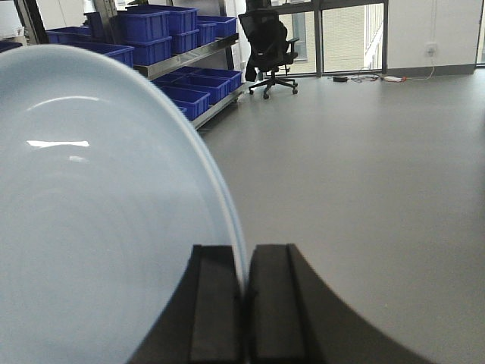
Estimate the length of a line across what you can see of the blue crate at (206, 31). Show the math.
Real span ≈ 16.8 cm
Edges: (206, 22), (206, 43)
Span in the image = 43 - 22 = 21 px
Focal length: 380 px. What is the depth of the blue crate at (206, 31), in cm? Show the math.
Distance = focal length * real span / span in the image = 380 * 16.8 / 21 = 304.0 cm
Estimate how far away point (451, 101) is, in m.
3.267
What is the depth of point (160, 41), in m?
2.509
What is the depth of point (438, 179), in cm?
209.4
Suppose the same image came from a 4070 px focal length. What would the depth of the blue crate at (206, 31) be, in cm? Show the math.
Distance = focal length * real span / span in the image = 4070 * 16.8 / 21 = 3256.0 cm
